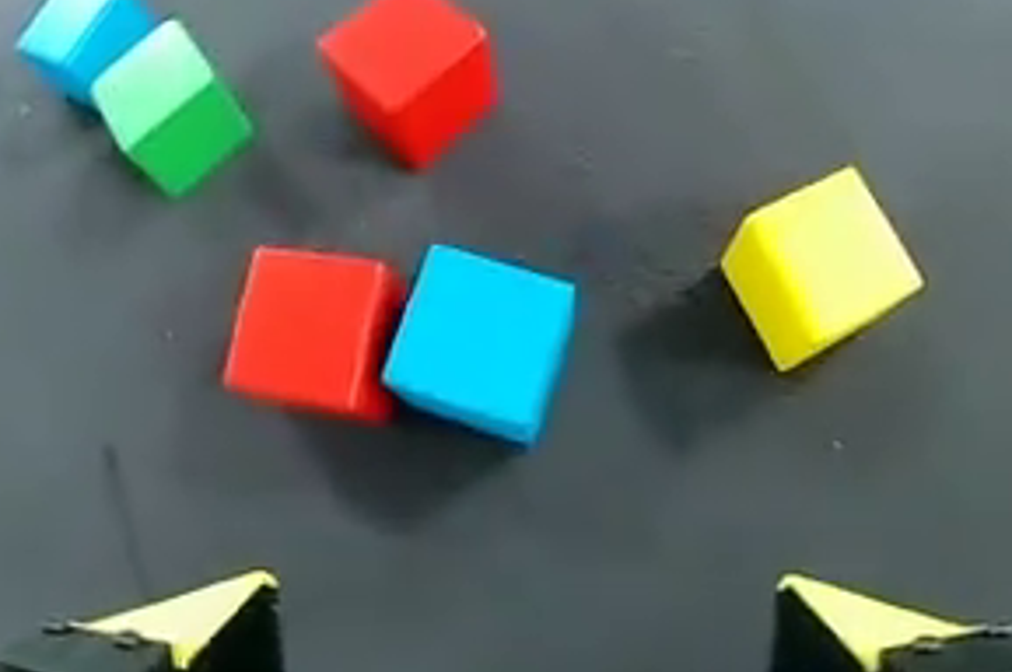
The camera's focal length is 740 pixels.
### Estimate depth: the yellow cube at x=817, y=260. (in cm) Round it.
14 centimetres.

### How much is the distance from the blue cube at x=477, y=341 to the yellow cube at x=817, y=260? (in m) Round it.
0.07 metres.

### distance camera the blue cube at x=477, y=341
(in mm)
143 millimetres.

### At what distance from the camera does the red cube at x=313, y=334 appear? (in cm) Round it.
14 centimetres.

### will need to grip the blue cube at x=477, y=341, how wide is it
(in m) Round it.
0.03 metres.

